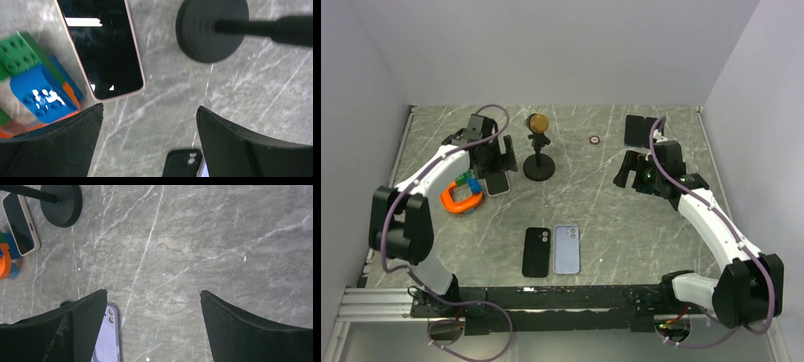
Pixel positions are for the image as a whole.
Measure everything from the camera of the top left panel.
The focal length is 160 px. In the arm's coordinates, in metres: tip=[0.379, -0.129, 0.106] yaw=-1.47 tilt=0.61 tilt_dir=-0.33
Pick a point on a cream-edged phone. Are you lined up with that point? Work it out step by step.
Cream-edged phone: pixel (103, 47)
Spot straight below the gripper: (135, 83)
Gap right in the picture: about -0.039 m
Gap up in the picture: about 0.049 m
Picture right, in the arm's axes = (cos(yaw), sin(yaw)) = (cos(-1.47), sin(-1.47)) = (0.101, -0.995)
Picture up, in the arm's axes = (-sin(yaw), cos(yaw)) = (0.995, 0.101)
Move = gap right * picture right + gap up * picture up = -0.039 * (0.101, -0.995) + 0.049 * (0.995, 0.101) = (0.045, 0.044) m
New position = tip + move = (0.379, -0.129) + (0.045, 0.044) = (0.424, -0.085) m
Length of the move = sqrt(0.045^2 + 0.044^2) = 0.063 m
Lined up (within 0.02 m)? 0.063 >= 0.02, so no
